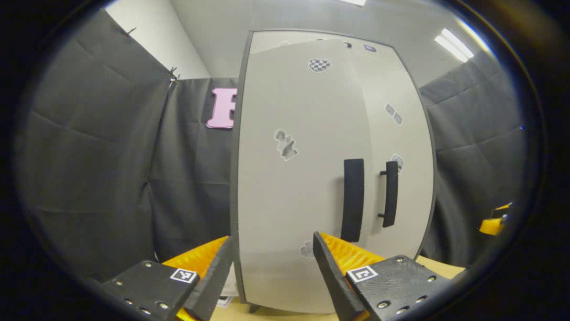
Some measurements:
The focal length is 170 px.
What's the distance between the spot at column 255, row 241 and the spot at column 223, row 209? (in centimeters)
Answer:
About 60.0 cm.
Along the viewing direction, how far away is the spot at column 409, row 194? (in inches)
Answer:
About 12.4 in.
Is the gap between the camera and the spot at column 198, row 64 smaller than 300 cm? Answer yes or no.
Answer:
Yes.
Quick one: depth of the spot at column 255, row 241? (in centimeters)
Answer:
About 32.5 cm.
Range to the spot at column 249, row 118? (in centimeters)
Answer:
About 36.5 cm.
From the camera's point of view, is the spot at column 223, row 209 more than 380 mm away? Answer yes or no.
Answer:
Yes.
